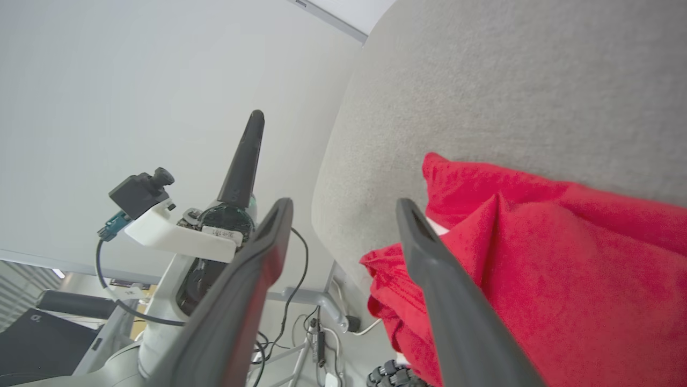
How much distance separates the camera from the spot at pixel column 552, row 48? 163 mm
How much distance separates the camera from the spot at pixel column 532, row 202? 143 mm
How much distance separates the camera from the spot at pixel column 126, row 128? 680 mm
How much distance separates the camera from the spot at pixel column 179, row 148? 732 mm
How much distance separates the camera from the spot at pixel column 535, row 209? 136 mm
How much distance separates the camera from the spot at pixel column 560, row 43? 159 mm
